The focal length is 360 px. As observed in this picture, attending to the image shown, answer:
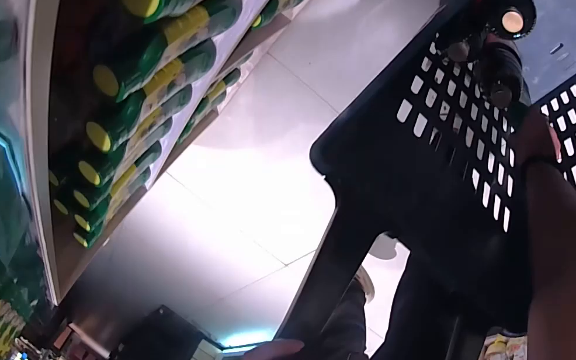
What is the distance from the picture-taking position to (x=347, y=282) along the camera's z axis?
12.83 inches

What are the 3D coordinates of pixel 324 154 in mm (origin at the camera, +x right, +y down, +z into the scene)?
(36, -26, 359)

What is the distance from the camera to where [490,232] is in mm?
463

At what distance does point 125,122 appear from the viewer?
385 millimetres

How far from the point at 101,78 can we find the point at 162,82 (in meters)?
0.118

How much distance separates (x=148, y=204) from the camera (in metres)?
1.954

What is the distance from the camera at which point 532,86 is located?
675mm

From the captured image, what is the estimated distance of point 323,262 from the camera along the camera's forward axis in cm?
32.9

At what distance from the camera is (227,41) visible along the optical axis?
0.496 m

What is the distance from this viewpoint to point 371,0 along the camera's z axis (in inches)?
31.33

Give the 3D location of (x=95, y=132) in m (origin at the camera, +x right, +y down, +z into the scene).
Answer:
(-0.223, -0.060, 0.376)

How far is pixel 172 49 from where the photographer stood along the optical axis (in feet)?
1.173

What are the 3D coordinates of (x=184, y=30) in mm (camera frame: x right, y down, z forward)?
(-112, -166, 363)
